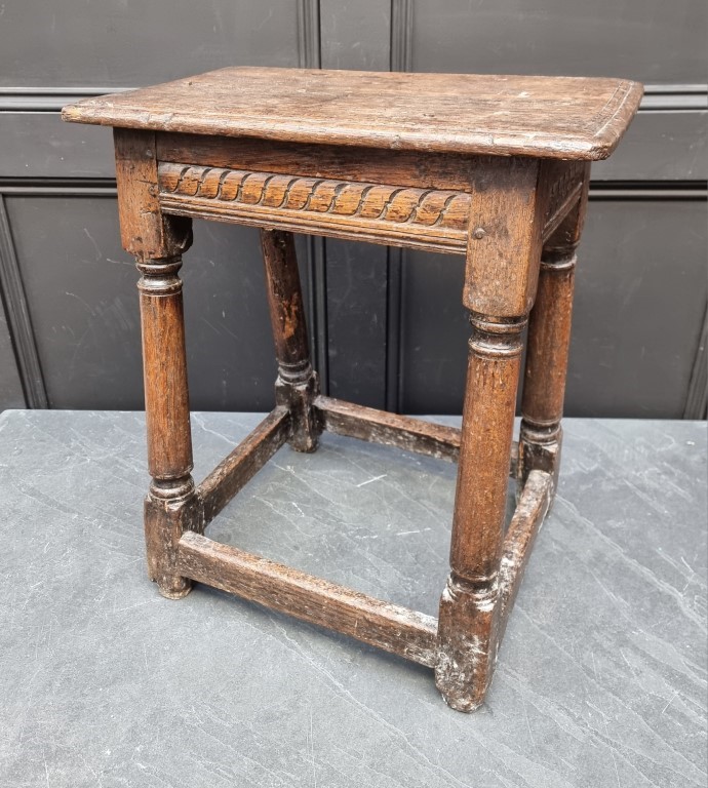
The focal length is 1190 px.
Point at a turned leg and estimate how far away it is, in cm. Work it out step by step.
Location: (488, 422)
Endpoints: (460, 709), (513, 159)
Apparent span = sqrt((513 - 460)^2 + (709 - 159)^2) = 553 px
Physical span ≈ 46.0 cm
Distance = focal length * physical span / apparent span = 1190 * 46.0 / 553 = 99.0 cm
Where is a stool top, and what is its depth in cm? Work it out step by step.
Location: (386, 109)
Endpoints: (66, 109), (628, 117)
Apparent span = sqrt((628 - 66)^2 + (117 - 109)^2) = 562 px
Physical span ≈ 47.5 cm
Distance = focal length * physical span / apparent span = 1190 * 47.5 / 562 = 100.6 cm
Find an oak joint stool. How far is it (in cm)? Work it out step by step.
Location: (386, 196)
Endpoints: (350, 73), (453, 704)
Apparent span = sqrt((453 - 350)^2 + (704 - 73)^2) = 639 px
Physical span ≈ 56.0 cm
Distance = focal length * physical span / apparent span = 1190 * 56.0 / 639 = 104.3 cm
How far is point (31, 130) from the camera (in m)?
1.45
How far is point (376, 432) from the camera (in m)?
1.43
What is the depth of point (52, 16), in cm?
141.2
